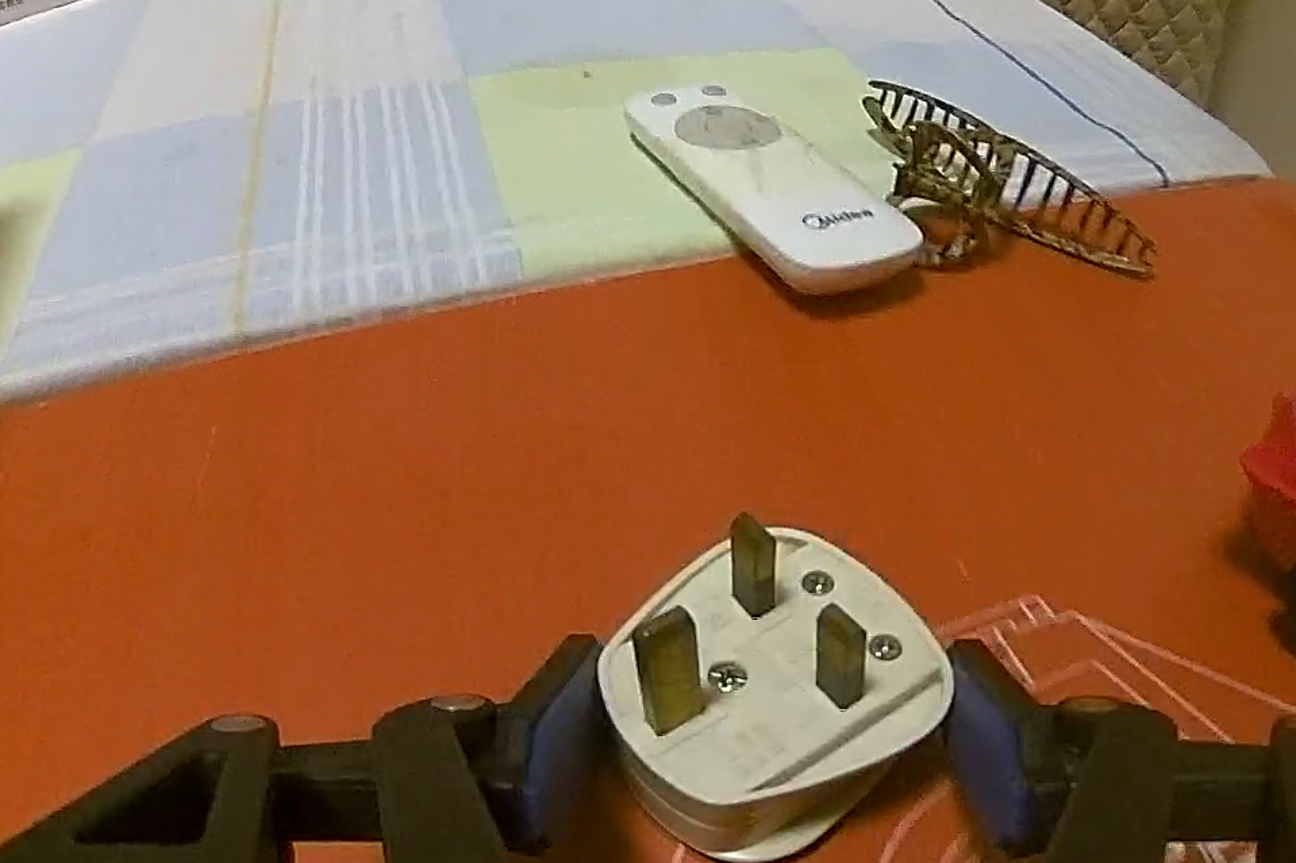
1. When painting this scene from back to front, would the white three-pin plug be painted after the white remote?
yes
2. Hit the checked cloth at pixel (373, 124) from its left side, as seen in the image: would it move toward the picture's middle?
yes
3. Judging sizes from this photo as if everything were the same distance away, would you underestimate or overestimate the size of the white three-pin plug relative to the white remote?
overestimate
